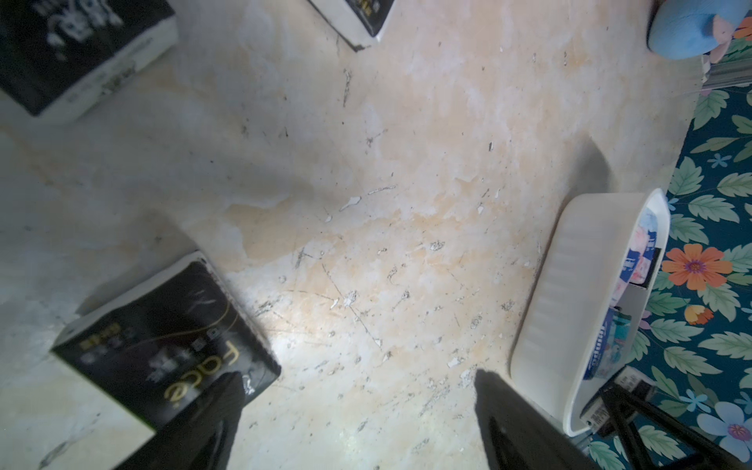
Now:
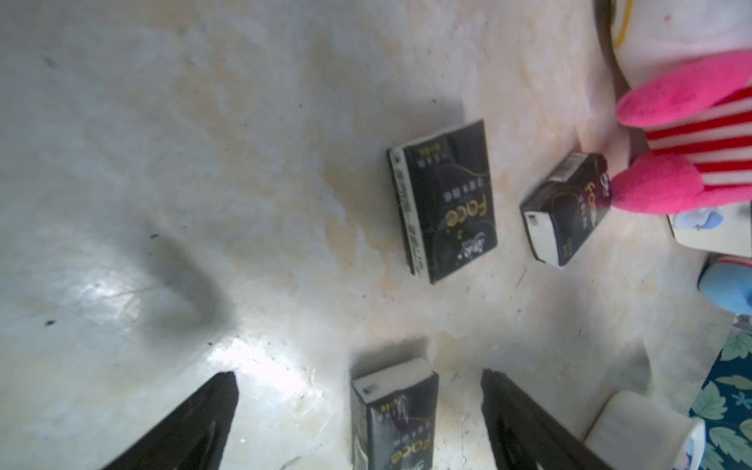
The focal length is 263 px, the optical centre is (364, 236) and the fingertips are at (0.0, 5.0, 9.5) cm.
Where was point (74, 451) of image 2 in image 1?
out of view
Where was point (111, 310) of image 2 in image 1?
out of view
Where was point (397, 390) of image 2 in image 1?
[115, 310]
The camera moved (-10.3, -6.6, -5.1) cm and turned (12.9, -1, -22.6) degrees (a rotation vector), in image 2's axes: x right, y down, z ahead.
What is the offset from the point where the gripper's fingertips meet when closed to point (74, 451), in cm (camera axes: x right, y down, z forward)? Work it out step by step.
Match in image 1: out of view, so can't triangulate
Depth by eye ≈ 9.7 cm
Right of the camera ≈ -10.7 cm
Down from the camera ≈ 7.5 cm
Offset = (right, down, depth) − fingertips = (-10.7, 7.5, 9.7) − (0.0, 5.0, 9.5) = (-10.7, 2.5, 0.2) cm
Between the fingers? no
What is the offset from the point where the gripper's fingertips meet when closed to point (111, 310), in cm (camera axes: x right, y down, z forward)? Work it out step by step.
Match in image 1: out of view, so can't triangulate
Depth by eye ≈ 9.3 cm
Right of the camera = (x − centre x) × depth ÷ focal length = (111 − 364) × 9.3 ÷ 263 = -8.9 cm
Down from the camera = (y − centre y) × depth ÷ focal length = (310 − 236) × 9.3 ÷ 263 = 2.6 cm
Offset = (right, down, depth) − fingertips = (-8.9, 2.6, 9.3) − (0.0, 5.0, 9.5) = (-8.9, -2.4, -0.2) cm
Between the fingers? no
